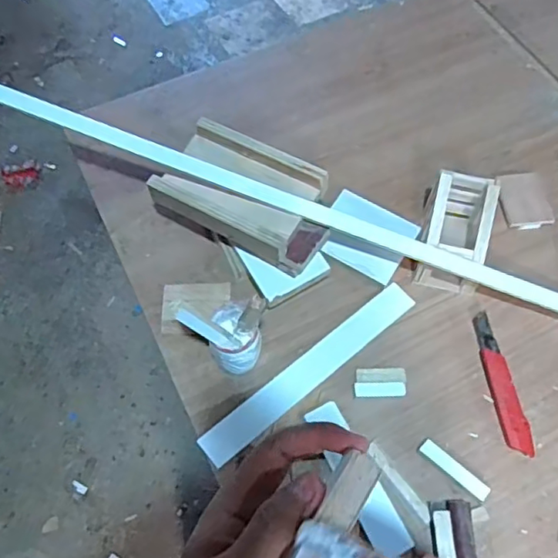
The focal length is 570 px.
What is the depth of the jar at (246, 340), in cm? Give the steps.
Edges: (236, 301), (236, 375)
Actual size ≈ 9.3 cm
Apparent size = 375 − 301 = 74 px
Depth = focal length × actual size ÷ apparent size = 570 × 9.3 ÷ 74 = 71.6 cm
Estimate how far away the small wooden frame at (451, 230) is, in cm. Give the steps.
Edges: (467, 174), (444, 290)
Actual size ≈ 16.2 cm
Apparent size = √((467 − 444)² + (290 − 174)²) = 118 px
Depth = focal length × actual size ÷ apparent size = 570 × 16.2 ÷ 118 = 78.3 cm
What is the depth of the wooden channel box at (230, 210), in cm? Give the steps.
Edges: (150, 176), (310, 261)
Actual size ≈ 23.9 cm
Apparent size = √((310 − 150)² + (261 − 176)²) = 181 px
Depth = focal length × actual size ÷ apparent size = 570 × 23.9 ÷ 181 = 75.3 cm
